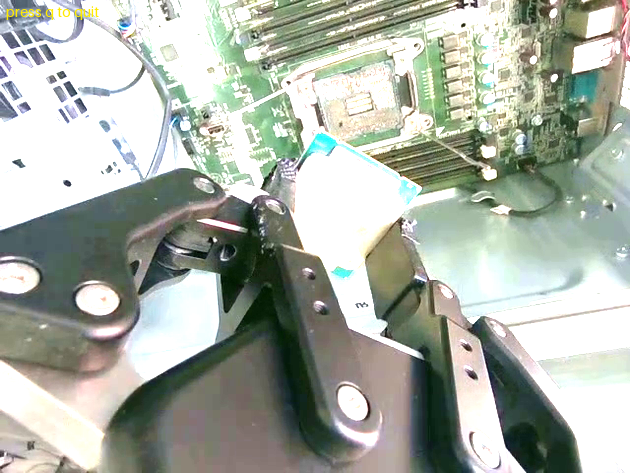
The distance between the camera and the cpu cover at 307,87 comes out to 278 mm.
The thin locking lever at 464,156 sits 309 mm from the camera.
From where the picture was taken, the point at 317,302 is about 80 mm away.
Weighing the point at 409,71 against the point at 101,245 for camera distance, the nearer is the point at 101,245.
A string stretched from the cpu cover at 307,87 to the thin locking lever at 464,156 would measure 135 mm.
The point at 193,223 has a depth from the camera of 98 mm.
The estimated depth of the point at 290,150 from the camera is 315 mm.
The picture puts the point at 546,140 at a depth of 305 mm.
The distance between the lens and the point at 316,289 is 84 mm.
